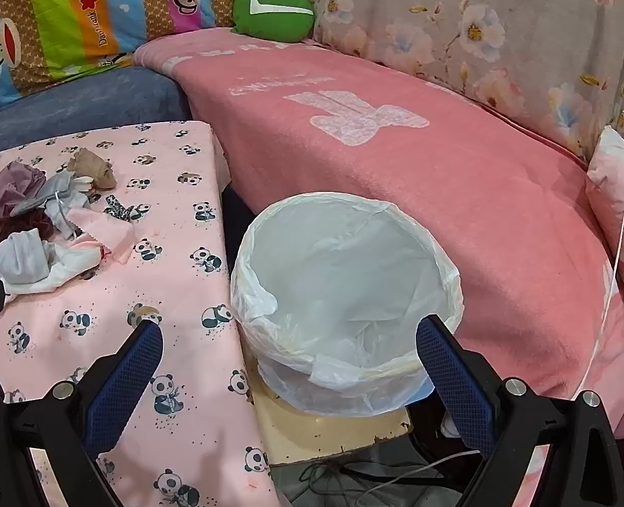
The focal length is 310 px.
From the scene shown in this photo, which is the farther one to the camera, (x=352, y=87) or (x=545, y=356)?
(x=352, y=87)

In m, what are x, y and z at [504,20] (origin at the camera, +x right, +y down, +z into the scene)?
(0.557, -0.635, 0.574)

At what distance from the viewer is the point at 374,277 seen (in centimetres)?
46.3

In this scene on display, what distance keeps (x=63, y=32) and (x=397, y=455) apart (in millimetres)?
1729

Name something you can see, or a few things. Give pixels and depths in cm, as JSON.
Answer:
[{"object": "pink blanket", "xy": [417, 159], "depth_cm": 47.0}]

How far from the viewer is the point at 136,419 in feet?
0.64

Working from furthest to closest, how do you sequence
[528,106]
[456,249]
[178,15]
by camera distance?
[178,15] → [528,106] → [456,249]

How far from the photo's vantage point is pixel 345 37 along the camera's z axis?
1017 millimetres

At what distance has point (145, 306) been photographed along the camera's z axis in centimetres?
26.7

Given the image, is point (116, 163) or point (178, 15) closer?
point (116, 163)

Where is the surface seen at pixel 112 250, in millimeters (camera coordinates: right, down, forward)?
(-208, -1, 283)

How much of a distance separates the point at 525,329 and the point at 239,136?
0.59m

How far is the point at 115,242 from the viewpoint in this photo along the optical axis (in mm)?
287

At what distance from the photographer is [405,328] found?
38.7cm

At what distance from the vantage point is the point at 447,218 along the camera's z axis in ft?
1.24

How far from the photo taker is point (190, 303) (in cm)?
28.0

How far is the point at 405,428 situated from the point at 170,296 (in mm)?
418

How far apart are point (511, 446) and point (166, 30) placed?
1347 mm
